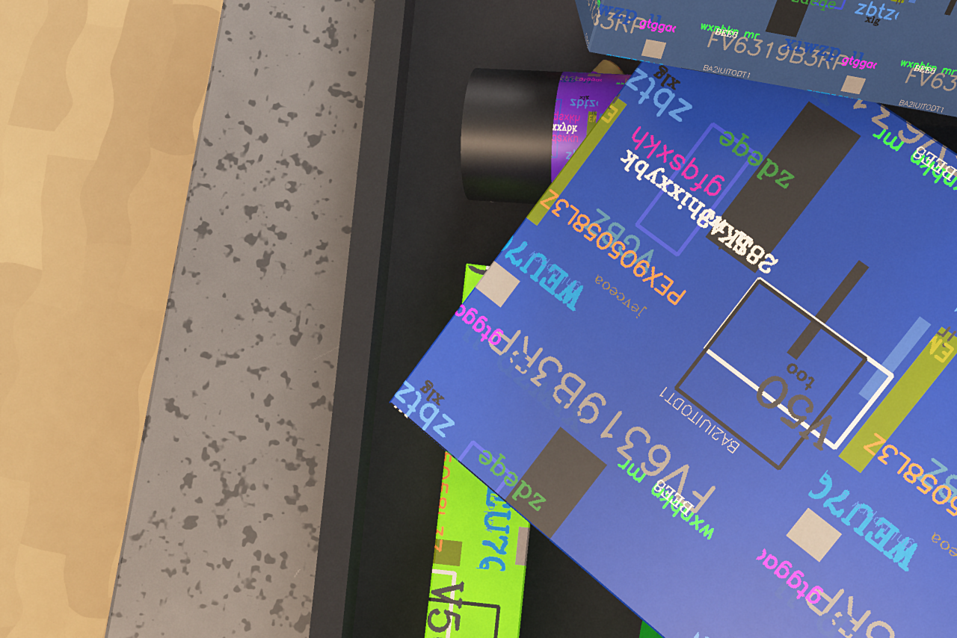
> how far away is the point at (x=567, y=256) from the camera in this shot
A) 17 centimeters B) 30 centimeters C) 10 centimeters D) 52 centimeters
D
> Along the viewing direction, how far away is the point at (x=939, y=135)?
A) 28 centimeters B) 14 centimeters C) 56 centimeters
C
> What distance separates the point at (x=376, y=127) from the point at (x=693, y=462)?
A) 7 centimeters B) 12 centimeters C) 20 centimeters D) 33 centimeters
C
